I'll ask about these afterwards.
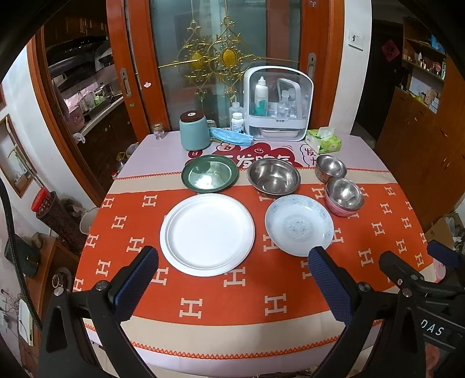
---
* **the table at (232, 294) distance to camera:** 33.0 cm
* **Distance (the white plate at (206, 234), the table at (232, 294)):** 15.6 cm
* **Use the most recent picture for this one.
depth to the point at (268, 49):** 53.9 cm
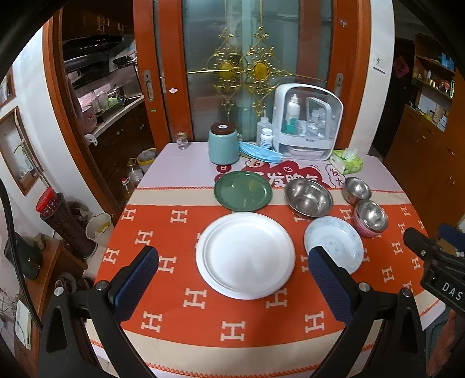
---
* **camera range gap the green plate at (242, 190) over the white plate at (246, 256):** 15.7 cm
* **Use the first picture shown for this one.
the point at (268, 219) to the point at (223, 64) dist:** 63.5 cm
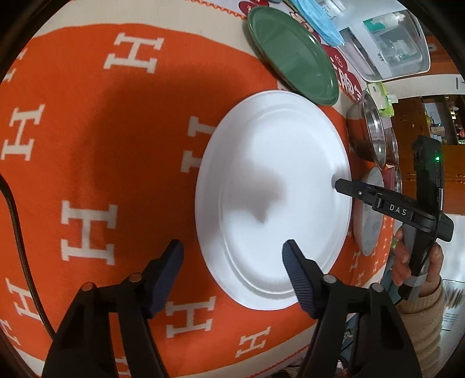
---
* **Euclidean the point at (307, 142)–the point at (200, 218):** 14.6 cm
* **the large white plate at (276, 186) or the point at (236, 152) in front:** the point at (236, 152)
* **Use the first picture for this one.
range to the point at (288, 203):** 45.8 cm
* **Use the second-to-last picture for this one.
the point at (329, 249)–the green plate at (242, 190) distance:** 31.1 cm
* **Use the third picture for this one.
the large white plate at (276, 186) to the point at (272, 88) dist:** 11.1 cm
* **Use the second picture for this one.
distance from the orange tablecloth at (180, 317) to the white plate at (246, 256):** 20.4 cm
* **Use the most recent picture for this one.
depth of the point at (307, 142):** 18.3 cm
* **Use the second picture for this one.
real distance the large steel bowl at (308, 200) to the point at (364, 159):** 53.1 cm
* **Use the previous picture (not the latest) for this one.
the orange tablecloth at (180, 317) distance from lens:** 29.9 cm
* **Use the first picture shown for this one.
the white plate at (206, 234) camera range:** 42.3 cm
